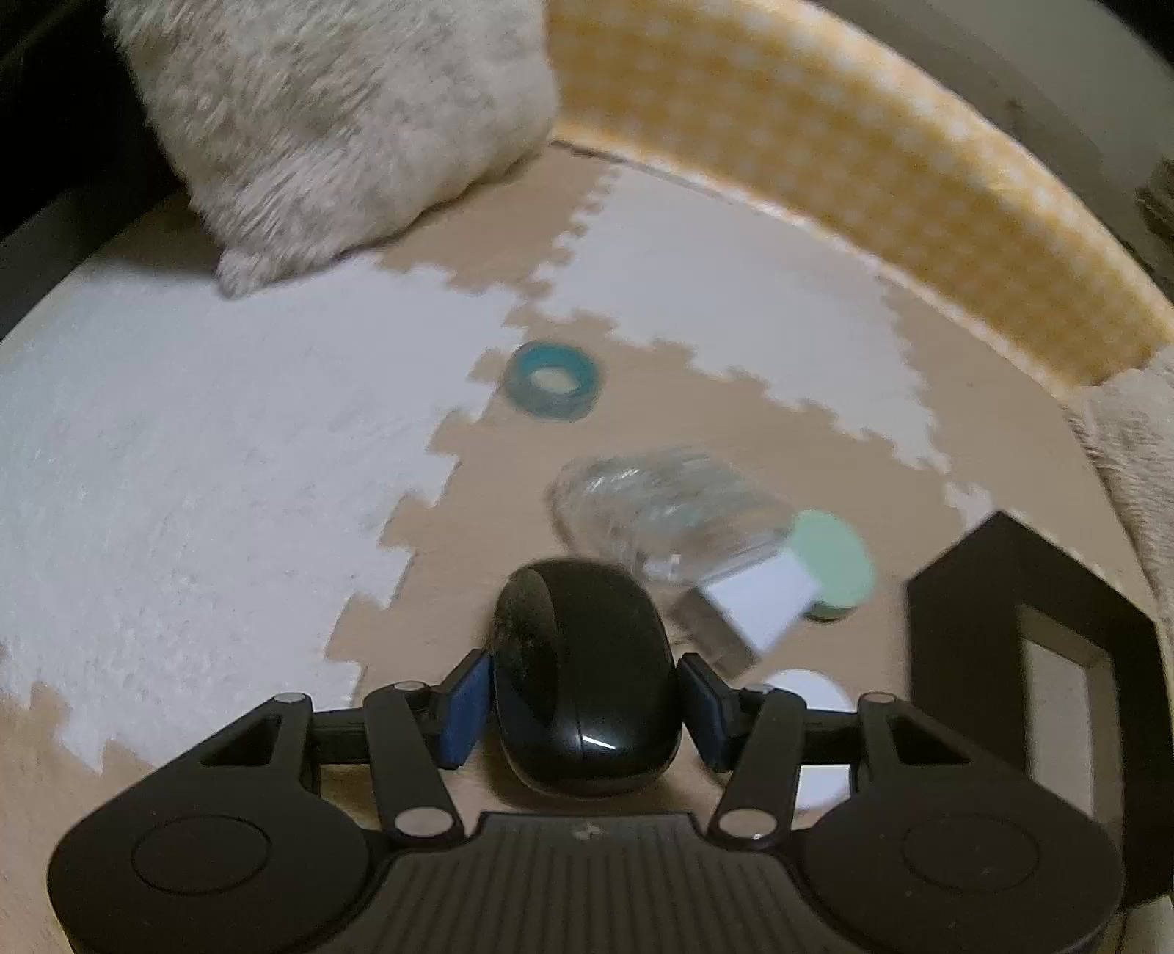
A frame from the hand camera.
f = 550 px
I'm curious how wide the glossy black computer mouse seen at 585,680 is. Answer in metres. ~0.047 metres.
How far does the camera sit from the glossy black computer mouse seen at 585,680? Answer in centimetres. ~13.1 centimetres.
